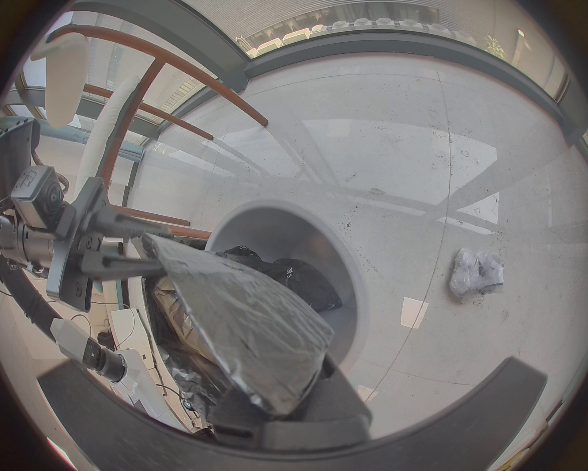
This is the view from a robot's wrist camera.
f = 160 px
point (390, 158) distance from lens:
32cm
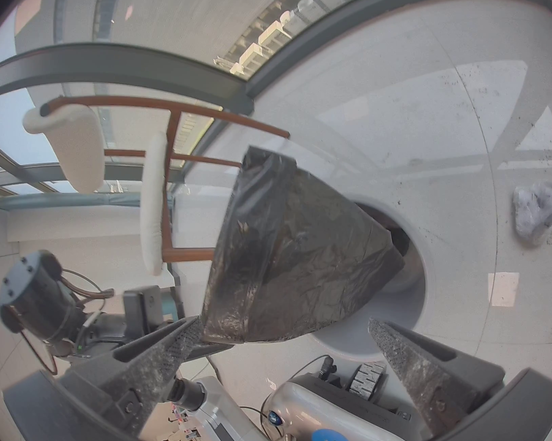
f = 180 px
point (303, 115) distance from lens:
57cm
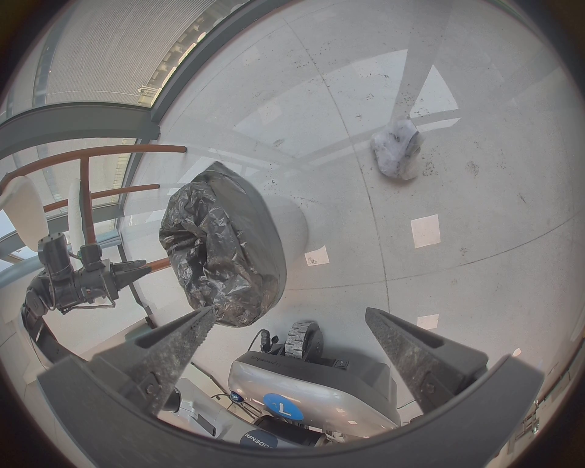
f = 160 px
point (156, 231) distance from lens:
84cm
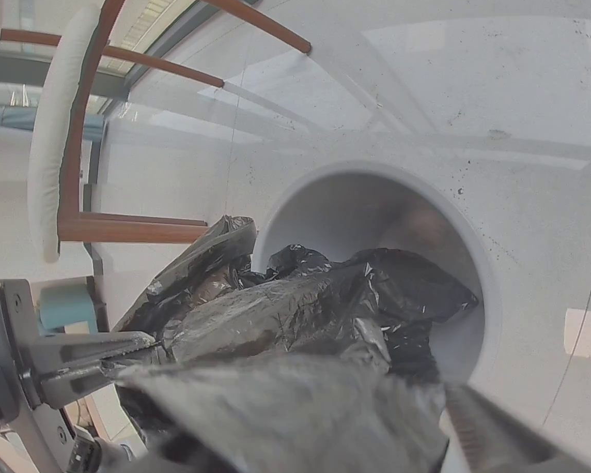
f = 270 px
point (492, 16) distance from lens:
28cm
